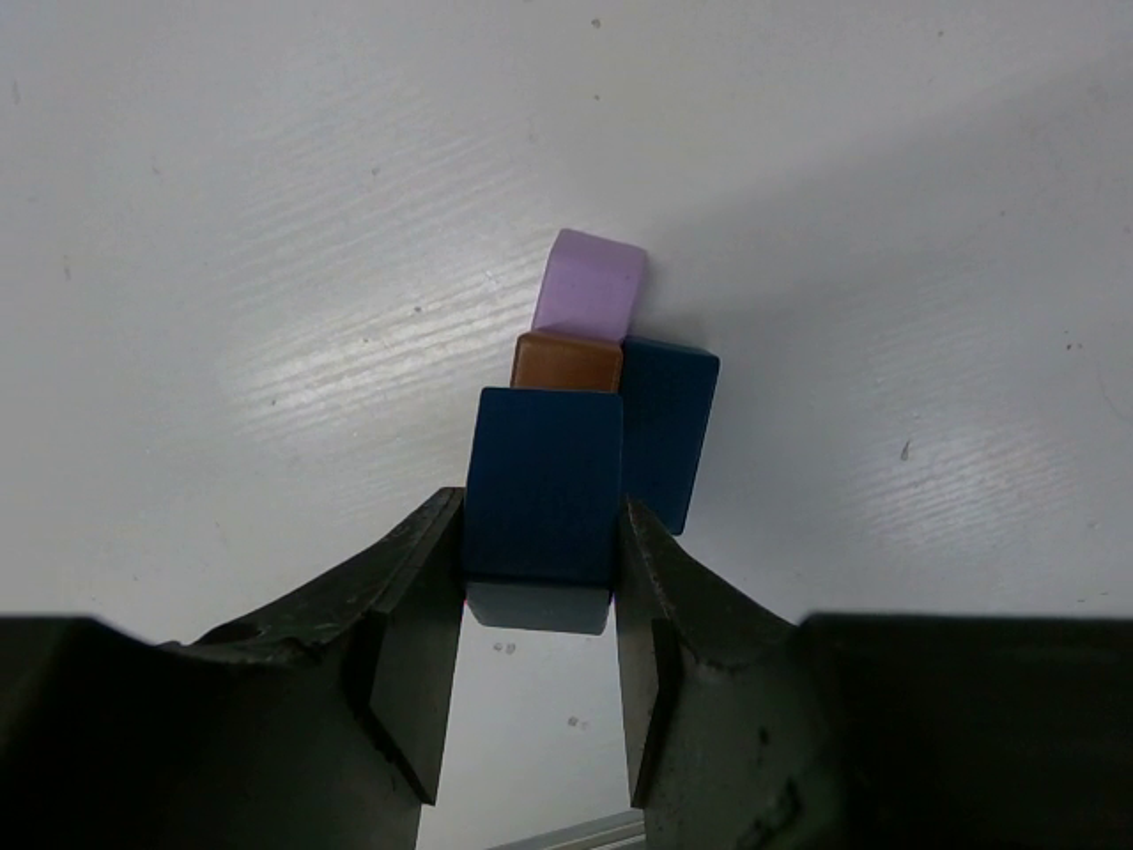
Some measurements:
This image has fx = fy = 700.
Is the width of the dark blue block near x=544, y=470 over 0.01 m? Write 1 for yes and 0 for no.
1
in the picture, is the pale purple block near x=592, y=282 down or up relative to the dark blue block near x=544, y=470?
up
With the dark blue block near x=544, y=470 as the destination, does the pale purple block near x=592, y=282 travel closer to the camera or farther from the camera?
closer
